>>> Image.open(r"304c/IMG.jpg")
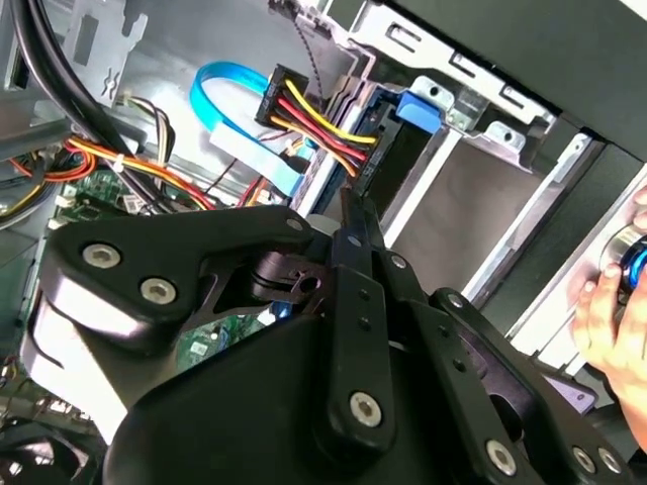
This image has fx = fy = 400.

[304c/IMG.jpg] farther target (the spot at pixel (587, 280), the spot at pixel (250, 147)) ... The spot at pixel (587, 280).
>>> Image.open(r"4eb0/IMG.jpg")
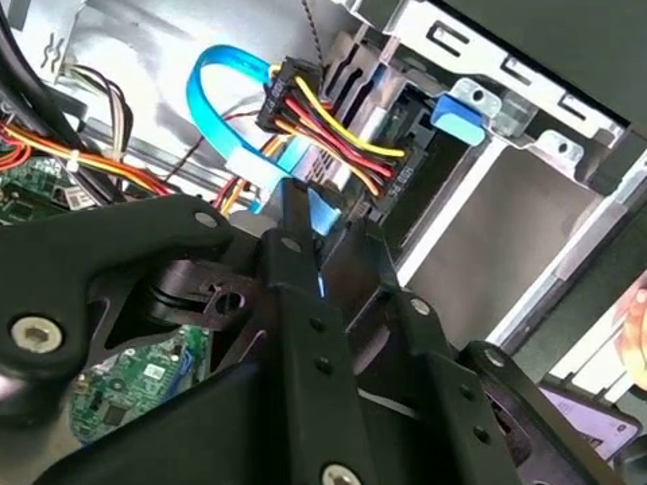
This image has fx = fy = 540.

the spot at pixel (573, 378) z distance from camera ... 457mm.
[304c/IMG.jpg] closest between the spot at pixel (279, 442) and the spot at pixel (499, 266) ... The spot at pixel (279, 442).
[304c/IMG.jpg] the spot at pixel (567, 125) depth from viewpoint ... 147mm.
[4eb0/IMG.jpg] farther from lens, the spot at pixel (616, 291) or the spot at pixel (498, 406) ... The spot at pixel (616, 291).
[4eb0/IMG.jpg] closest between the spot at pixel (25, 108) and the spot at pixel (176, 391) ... The spot at pixel (25, 108).
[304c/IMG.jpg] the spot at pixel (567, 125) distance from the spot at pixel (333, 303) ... 121mm.
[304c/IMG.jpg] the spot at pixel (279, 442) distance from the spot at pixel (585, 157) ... 153mm.
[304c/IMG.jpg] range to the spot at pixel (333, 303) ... 86mm.
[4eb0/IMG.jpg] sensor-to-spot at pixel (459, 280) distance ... 279mm.
